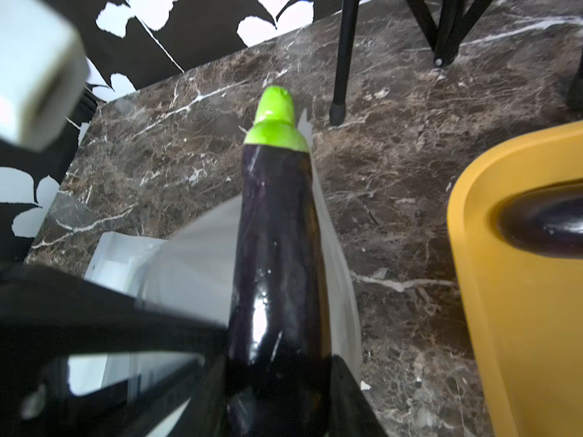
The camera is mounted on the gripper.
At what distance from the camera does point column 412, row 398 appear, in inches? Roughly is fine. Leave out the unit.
7
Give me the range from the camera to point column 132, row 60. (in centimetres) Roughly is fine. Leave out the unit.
50
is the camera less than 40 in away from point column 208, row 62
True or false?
true
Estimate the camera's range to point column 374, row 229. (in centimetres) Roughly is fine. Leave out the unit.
23
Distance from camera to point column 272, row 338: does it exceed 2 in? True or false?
true
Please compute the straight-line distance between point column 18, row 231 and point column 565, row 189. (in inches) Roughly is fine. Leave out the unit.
31
